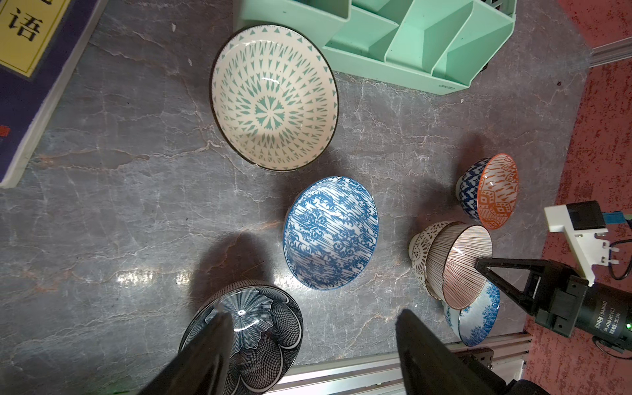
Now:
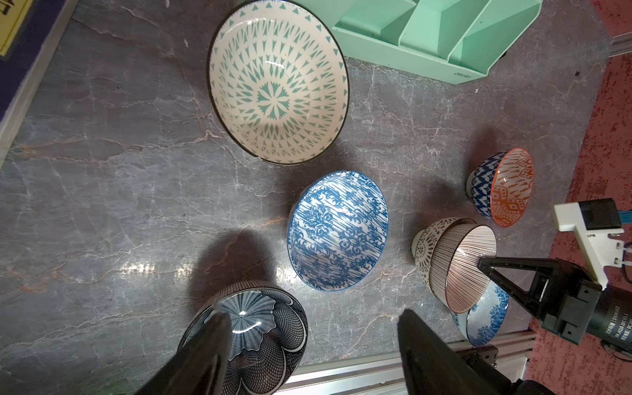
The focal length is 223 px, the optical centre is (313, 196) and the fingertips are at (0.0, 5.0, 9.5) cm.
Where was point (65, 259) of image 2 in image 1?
[76, 261]
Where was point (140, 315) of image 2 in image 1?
[145, 314]
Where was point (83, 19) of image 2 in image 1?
[99, 43]
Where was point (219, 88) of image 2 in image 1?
[220, 103]
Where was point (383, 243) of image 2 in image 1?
[374, 244]
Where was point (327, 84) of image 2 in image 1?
[319, 98]
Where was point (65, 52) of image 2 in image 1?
[82, 73]
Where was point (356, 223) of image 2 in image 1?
[349, 226]
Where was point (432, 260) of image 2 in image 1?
[427, 263]
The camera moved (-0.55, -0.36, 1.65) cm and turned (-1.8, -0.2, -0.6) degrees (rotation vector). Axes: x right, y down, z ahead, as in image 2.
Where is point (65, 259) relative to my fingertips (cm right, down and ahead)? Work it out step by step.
In image 1: (76, 261)
Lens distortion: small
With the camera's turn undone = (76, 261) rotated by (1.8, 0.2, 0.6) degrees = (79, 251)
Parallax in x = 79 − 65 = 14 px
Pixels from centre = 79 − 313 = -234 px
Depth = (focal length × move right − pixels from centre × move ahead) ÷ parallax = (223 × (-0.55) − (-234) × 1.65) ÷ 14 = (-122.65 − (-386.1)) ÷ 14 = 263.45 ÷ 14 = 18.8 cm
Right of the camera ≈ -21.1 cm
Down from the camera ≈ 5.1 cm
From the fingertips = (right, down, depth) − fingertips = (-21.1, 5.1, 18.8) − (0.0, 5.0, 9.5) = (-21.1, 0.1, 9.3) cm
Between the fingers? no
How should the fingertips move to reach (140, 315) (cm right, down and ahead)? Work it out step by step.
In image 1: (145, 314)
Lens distortion: small
With the camera's turn undone = (145, 314) rotated by (1.8, 0.2, 0.6) degrees = (148, 303)
Parallax in y = 303 − 315 = -12 px
Pixels from centre = 303 − 196 = 107 px
Depth = (focal length × move down − pixels from centre × move ahead) ÷ parallax = (223 × (-0.36) − 107 × 1.65) ÷ (-12) = (-80.28 − 176.55) ÷ (-12) = -256.83 ÷ (-12) = 21.4 cm
Right of the camera ≈ -16.7 cm
Down from the camera ≈ 10.8 cm
From the fingertips = (right, down, depth) − fingertips = (-16.7, 10.8, 21.4) − (0.0, 5.0, 9.5) = (-16.7, 5.8, 11.9) cm
Between the fingers? no
